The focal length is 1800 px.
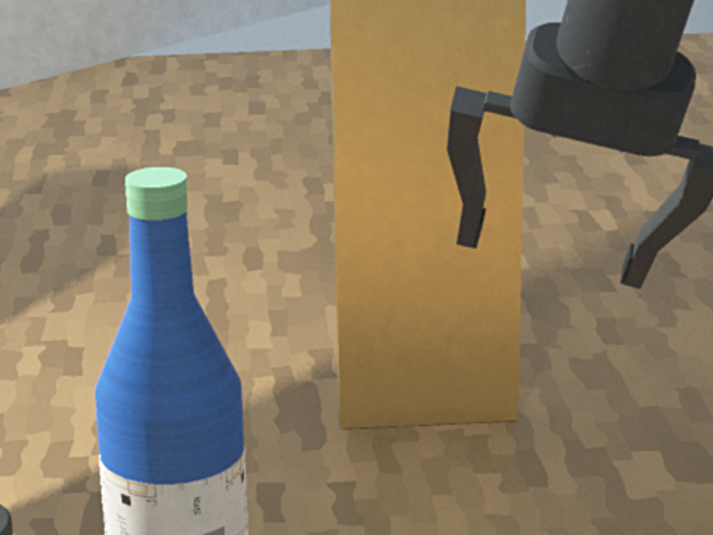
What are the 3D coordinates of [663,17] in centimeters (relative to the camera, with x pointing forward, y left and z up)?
(82.7, -14.0, 11.4)

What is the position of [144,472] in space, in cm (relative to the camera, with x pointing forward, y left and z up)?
(90.7, 10.7, -10.4)

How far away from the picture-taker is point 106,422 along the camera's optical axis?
910 mm

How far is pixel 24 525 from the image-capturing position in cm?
279.3

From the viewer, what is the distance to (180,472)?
0.906 m

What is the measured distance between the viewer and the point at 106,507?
0.936 m

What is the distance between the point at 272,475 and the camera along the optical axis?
293.4 centimetres

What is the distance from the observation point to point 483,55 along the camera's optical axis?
9.350ft

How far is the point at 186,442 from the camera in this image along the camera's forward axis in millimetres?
901

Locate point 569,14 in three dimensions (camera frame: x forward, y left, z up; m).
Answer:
(0.851, -0.100, 0.119)

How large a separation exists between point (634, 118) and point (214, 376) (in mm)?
244

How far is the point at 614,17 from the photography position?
32.59 inches

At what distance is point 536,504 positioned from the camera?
9.309 feet
